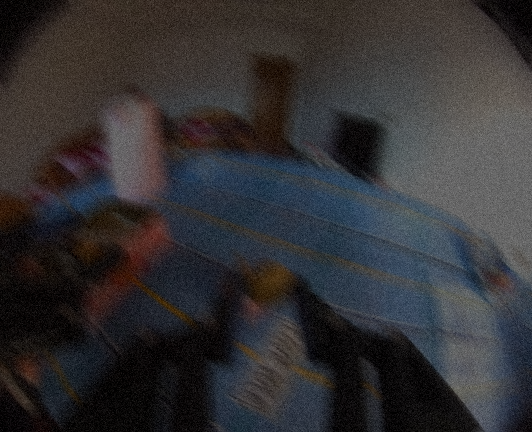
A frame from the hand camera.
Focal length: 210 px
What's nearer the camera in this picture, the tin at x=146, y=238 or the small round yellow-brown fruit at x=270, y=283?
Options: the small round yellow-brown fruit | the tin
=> the small round yellow-brown fruit
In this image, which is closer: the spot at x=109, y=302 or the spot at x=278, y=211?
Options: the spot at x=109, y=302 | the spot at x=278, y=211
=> the spot at x=109, y=302
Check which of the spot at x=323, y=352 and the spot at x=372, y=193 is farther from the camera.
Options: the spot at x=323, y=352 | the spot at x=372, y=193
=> the spot at x=372, y=193
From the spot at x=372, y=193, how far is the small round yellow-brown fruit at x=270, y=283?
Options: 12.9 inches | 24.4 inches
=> 12.9 inches
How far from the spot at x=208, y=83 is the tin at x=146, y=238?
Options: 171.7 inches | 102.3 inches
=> 171.7 inches
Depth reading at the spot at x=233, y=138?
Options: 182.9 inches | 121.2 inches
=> 121.2 inches
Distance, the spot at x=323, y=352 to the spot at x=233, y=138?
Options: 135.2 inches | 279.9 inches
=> 135.2 inches
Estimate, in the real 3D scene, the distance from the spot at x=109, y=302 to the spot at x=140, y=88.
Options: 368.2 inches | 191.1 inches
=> 191.1 inches
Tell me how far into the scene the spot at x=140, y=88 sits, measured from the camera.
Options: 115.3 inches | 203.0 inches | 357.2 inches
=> 115.3 inches
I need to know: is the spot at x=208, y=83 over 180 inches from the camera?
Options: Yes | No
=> No
